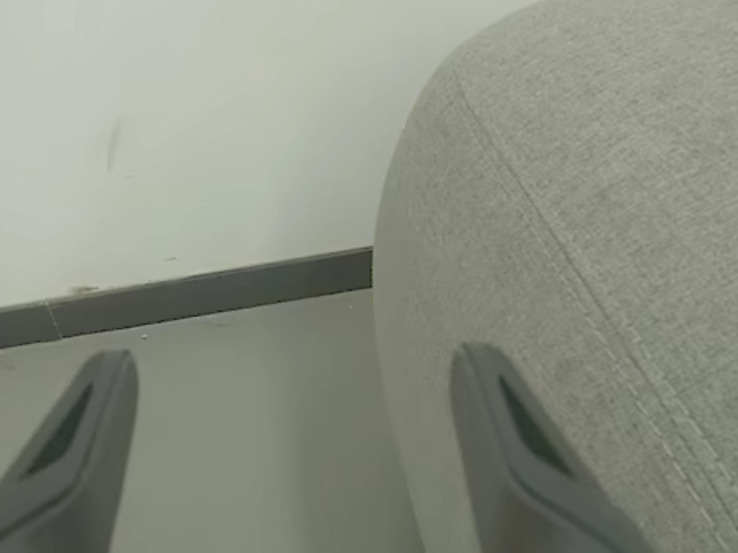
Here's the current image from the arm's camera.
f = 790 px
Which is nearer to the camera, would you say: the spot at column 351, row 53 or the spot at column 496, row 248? spot at column 496, row 248
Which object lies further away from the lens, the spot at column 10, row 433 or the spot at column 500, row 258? spot at column 10, row 433
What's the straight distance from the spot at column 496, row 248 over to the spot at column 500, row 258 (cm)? 0.7
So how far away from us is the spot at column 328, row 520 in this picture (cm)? 58.5
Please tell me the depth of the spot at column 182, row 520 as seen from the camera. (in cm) 58.6
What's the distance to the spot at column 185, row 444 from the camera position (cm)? 64.5
